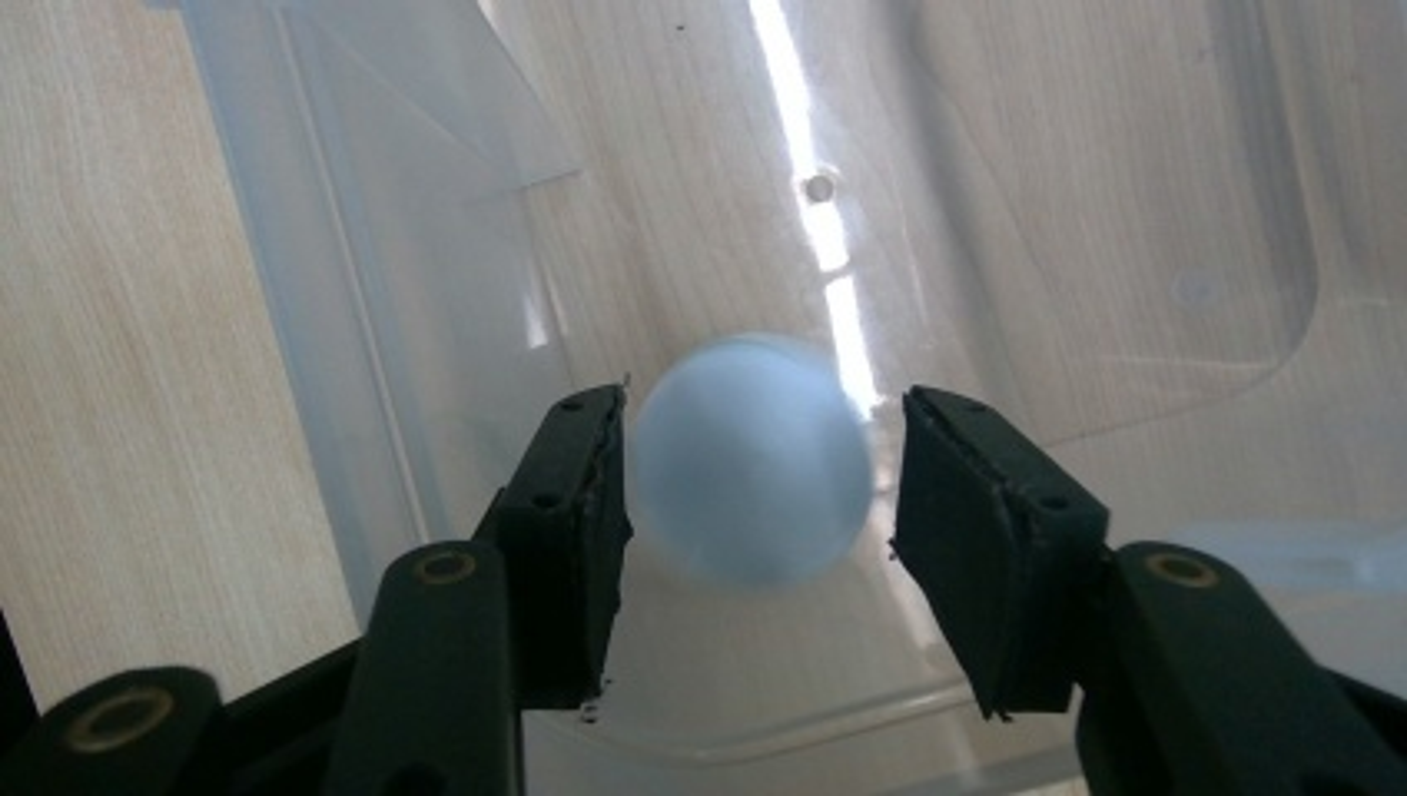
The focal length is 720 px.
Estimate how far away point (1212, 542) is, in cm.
17.4
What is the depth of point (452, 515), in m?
0.174
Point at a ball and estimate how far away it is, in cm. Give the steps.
Position in the image: (751, 459)
Opposite edges: (733, 336), (769, 585)
Apparent size = sqrt((769 - 733)^2 + (585 - 336)^2) = 252 px
Actual size: about 6.0 cm
Depth = focal length * actual size / apparent size = 720 * 6.0 / 252 = 17.1 cm
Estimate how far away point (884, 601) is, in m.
0.175
